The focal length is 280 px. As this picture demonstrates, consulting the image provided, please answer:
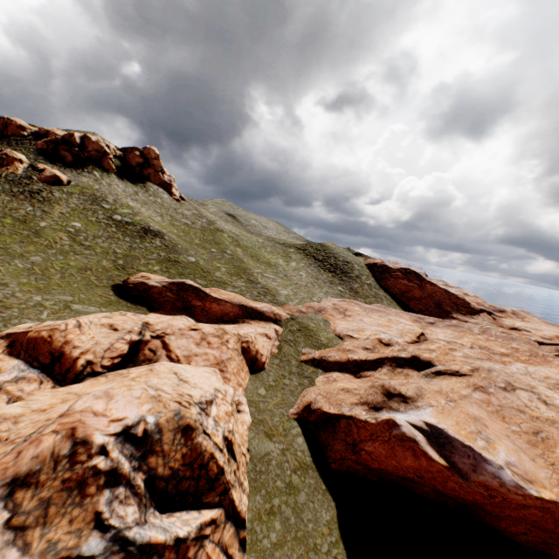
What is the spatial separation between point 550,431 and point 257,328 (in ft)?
81.5

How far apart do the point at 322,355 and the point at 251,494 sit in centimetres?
1474

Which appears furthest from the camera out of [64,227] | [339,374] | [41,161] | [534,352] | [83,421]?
[41,161]

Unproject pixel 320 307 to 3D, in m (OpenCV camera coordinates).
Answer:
(5.87, 3.89, 39.56)

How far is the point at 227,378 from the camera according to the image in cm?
2186

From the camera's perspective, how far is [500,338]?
41.9 m

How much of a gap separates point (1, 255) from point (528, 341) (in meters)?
65.1

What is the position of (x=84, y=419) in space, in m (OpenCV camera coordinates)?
(-8.06, 5.79, 11.54)

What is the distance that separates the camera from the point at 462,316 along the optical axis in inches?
2251

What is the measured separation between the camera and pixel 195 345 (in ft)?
74.0

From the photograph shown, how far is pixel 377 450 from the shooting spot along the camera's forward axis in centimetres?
1756

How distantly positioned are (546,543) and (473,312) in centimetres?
5016

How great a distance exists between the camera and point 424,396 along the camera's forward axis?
805 inches

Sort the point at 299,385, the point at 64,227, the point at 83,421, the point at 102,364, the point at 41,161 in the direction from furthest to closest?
the point at 41,161 → the point at 64,227 → the point at 299,385 → the point at 102,364 → the point at 83,421

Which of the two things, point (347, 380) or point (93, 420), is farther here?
point (347, 380)

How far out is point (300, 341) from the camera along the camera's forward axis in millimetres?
30719

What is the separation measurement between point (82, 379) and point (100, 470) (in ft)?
29.2

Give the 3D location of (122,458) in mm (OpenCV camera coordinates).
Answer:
(-6162, 7020, 10984)

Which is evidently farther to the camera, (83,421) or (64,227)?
(64,227)

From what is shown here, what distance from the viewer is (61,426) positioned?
11453 millimetres

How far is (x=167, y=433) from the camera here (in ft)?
40.9

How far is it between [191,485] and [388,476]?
13472mm

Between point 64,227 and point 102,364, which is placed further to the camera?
point 64,227
